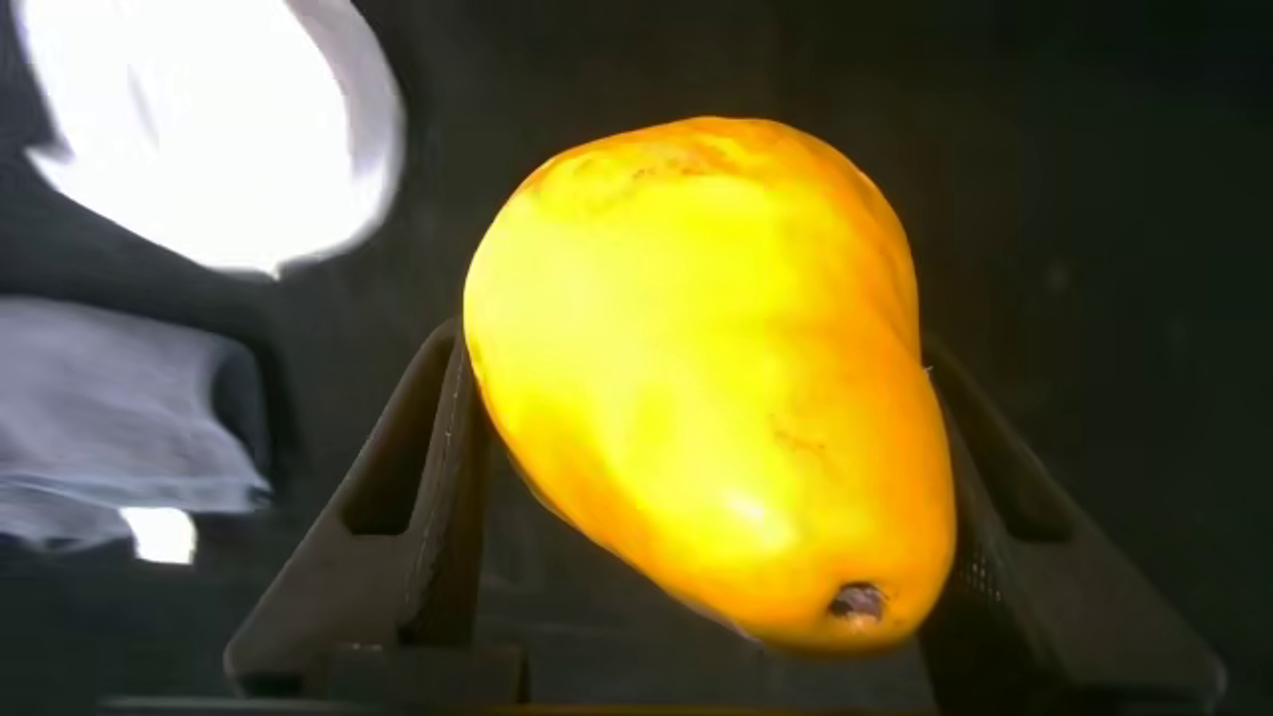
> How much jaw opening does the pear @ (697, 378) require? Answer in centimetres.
5.6cm
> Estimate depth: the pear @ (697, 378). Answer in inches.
2.8in
